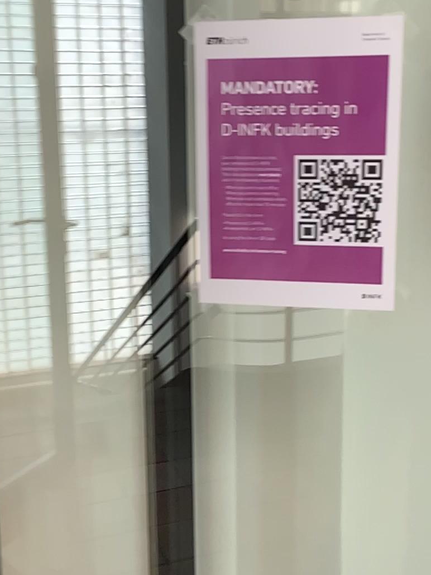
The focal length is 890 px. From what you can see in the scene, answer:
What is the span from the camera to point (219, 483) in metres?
1.47

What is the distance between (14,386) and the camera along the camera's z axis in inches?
78.2

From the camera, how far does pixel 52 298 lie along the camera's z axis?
1799 millimetres

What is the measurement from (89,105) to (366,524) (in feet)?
2.99

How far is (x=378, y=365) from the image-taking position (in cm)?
156

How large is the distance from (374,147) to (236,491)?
0.78 meters

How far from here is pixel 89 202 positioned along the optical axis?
5.41 ft

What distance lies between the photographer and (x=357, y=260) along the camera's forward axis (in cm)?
93

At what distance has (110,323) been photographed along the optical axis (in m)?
1.65

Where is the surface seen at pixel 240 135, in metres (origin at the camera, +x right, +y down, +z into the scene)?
(0.03, -0.16, 0.92)

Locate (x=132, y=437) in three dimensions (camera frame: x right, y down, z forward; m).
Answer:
(-0.16, 0.28, 1.67)

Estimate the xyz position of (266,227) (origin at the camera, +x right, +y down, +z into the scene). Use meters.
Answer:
(0.05, -0.06, 0.94)

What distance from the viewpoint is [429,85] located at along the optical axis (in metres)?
1.39

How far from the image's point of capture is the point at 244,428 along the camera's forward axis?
58.6 inches

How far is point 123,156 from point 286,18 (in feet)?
1.24
